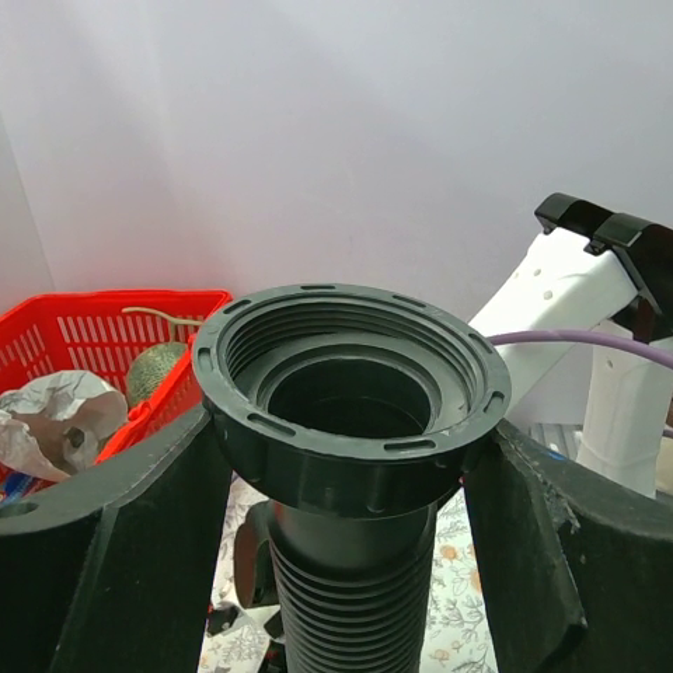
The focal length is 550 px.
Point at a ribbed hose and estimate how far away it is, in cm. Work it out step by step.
Pixel: (359, 623)
Opposite edges: (282, 607), (428, 591)
Apparent size = sqrt((428 - 282)^2 + (607 - 591)^2) = 147 px
True size ≈ 3.9 cm
Depth = focal length * true size / apparent size = 550 * 3.9 / 147 = 14.6 cm
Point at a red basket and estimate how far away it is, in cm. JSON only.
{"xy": [53, 332], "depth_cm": 82.6}
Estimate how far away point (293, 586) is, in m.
0.13
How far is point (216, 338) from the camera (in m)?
0.12
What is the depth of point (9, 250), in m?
0.78
